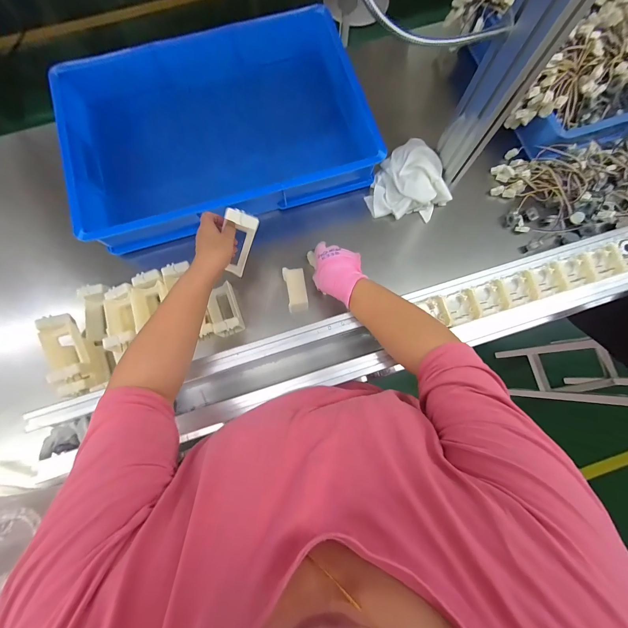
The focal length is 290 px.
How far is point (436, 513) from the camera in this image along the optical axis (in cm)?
19.1

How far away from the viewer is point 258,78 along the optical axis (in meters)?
0.709

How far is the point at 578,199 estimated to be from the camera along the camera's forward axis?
1.989ft

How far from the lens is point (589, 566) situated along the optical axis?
15.5cm

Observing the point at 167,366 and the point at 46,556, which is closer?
the point at 46,556

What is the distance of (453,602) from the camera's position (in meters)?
0.157

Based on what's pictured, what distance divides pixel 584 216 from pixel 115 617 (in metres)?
0.906

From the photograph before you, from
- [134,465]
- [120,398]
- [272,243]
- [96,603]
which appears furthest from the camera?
[272,243]

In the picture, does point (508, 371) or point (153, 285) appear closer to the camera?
point (153, 285)

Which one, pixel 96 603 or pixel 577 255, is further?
pixel 577 255

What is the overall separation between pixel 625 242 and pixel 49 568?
79.6cm

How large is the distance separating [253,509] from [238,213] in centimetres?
38.0

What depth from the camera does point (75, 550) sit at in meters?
0.188

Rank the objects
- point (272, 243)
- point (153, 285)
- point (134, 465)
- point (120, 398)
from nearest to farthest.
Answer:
point (134, 465), point (120, 398), point (153, 285), point (272, 243)

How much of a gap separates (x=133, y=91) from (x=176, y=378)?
26.70 inches

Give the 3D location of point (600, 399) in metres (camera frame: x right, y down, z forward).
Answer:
(0.881, 0.263, 0.890)

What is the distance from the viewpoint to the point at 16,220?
121.3cm

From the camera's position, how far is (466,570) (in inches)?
6.43

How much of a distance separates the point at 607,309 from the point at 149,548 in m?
1.312

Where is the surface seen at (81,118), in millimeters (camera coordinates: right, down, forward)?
(-494, -414, 613)

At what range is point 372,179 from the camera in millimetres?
643

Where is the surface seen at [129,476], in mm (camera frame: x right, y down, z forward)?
(-153, 135, 240)

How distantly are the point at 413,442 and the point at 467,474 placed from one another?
0.146 feet
